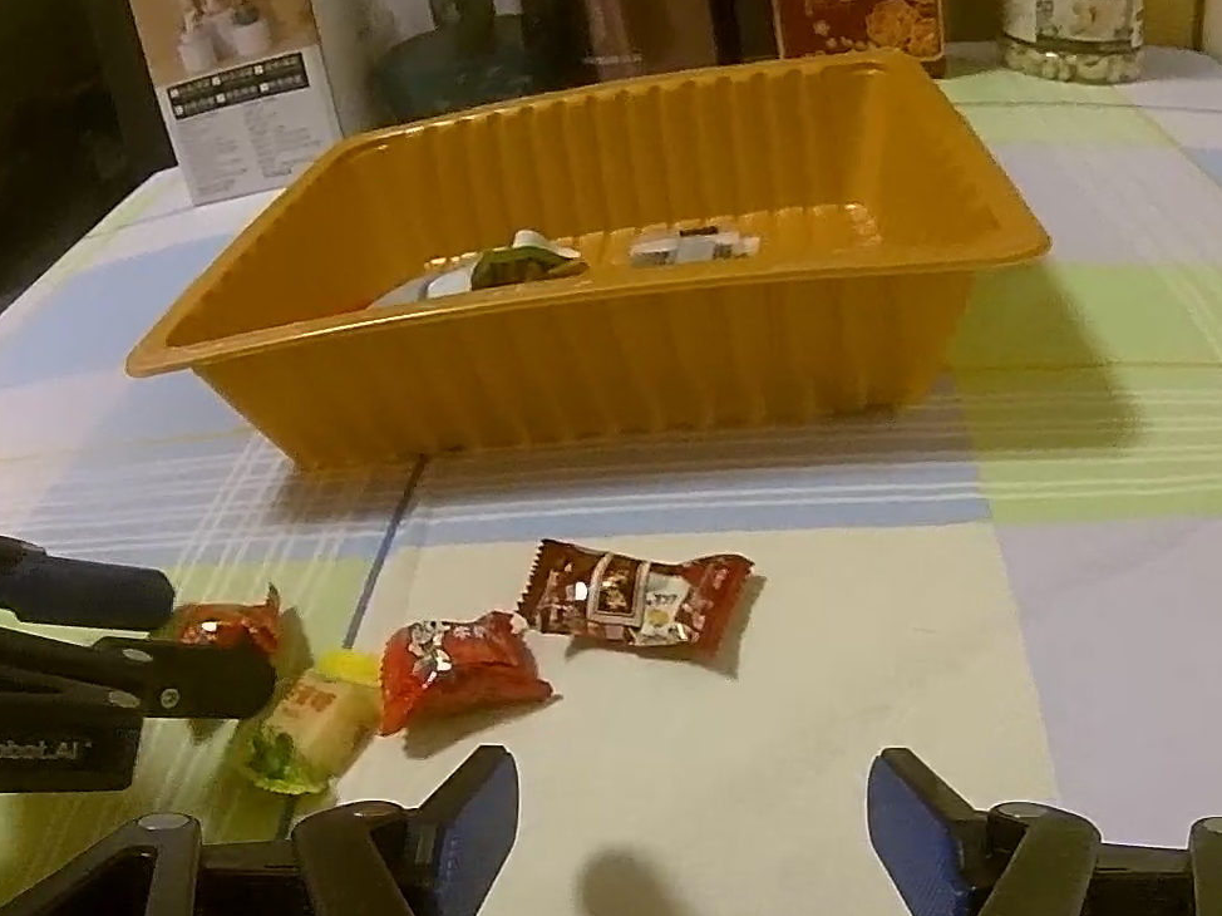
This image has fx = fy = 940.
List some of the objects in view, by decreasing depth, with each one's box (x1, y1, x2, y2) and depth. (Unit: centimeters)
orange plastic basket: [127, 54, 1049, 468]; 37.5 cm
red candy: [169, 586, 282, 661]; 22.7 cm
brown candy bar: [519, 541, 752, 655]; 22.4 cm
red candy: [379, 611, 553, 735]; 20.6 cm

